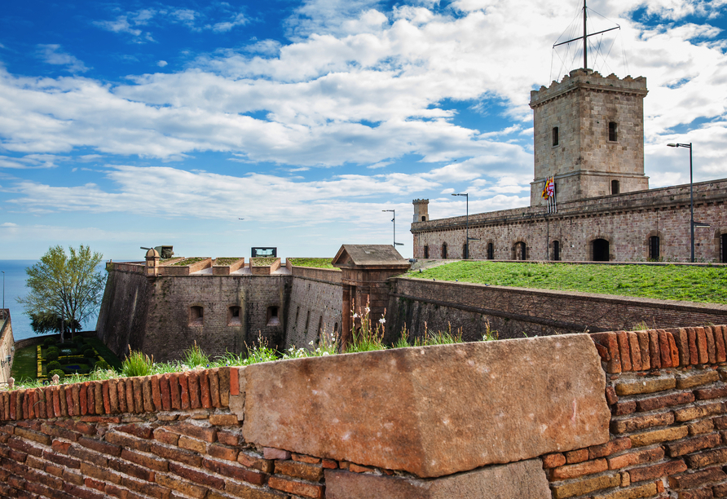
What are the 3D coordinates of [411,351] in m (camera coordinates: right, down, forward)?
(0.30, 0.62, 2.86)

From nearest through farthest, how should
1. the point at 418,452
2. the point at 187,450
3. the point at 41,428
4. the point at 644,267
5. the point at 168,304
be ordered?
the point at 418,452
the point at 187,450
the point at 41,428
the point at 644,267
the point at 168,304

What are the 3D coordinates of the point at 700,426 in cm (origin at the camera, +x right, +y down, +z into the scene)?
(264, 139, 365)

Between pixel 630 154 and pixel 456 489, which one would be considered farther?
pixel 630 154

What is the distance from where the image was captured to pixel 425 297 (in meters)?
14.7

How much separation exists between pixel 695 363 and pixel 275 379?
10.6ft

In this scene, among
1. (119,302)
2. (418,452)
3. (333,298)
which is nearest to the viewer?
(418,452)

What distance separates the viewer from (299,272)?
2838 centimetres

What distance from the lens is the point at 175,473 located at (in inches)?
145

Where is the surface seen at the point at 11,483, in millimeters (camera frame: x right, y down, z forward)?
(-3710, 2472, 4910)

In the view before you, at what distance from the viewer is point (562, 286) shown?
11828 millimetres

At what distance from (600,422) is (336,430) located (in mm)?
1859

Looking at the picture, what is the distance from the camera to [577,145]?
98.6ft

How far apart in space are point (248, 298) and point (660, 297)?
79.8 ft

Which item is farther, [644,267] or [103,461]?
[644,267]

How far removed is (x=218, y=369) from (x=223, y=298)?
26878mm

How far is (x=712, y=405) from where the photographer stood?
372 centimetres

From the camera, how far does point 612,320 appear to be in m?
8.88

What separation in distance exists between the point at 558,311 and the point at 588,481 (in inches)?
288

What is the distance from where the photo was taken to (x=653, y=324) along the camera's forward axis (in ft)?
26.3

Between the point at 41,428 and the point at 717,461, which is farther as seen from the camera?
the point at 41,428

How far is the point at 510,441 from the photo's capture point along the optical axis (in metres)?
2.99

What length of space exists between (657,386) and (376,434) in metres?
2.24
